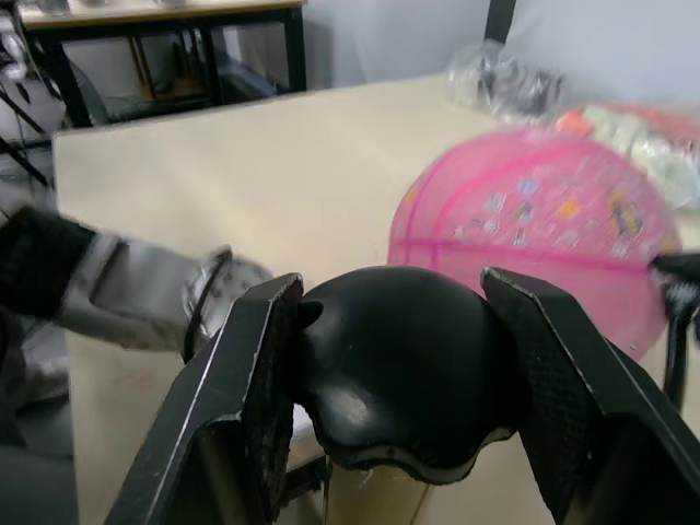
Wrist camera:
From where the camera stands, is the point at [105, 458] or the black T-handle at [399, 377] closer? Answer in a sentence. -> Of the point at [105, 458] and the black T-handle at [399, 377], nearest the camera position is the black T-handle at [399, 377].
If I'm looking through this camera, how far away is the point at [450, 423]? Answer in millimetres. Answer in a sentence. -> The point at [450, 423] has a depth from the camera of 68 millimetres.
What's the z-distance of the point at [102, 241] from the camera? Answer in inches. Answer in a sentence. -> The camera sees the point at [102, 241] at a depth of 9.7 inches.
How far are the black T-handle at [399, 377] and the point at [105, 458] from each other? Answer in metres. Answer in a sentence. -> The black T-handle at [399, 377] and the point at [105, 458] are 0.271 metres apart.
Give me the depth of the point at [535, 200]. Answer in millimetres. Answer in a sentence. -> The distance from the camera to the point at [535, 200] is 219 millimetres.
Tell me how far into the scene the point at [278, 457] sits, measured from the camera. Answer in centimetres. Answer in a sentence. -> Measured from the camera, the point at [278, 457] is 7.1 centimetres away.
